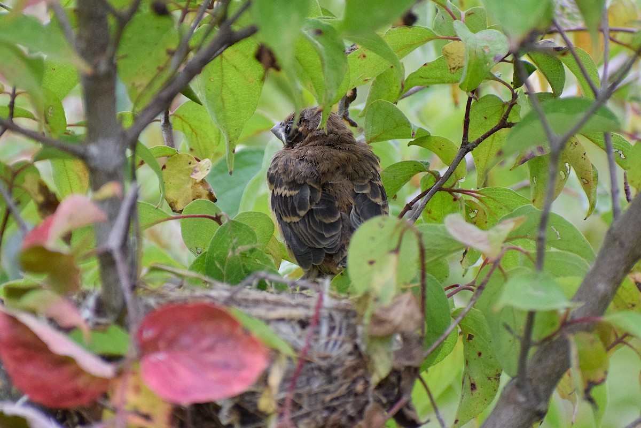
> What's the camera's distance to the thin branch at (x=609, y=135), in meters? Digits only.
0.594
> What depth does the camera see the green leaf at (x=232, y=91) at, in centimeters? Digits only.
66.5
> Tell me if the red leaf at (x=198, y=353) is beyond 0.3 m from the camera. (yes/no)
yes
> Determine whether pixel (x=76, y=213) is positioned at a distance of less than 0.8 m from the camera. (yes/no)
yes
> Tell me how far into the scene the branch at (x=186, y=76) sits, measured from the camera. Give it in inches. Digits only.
19.7
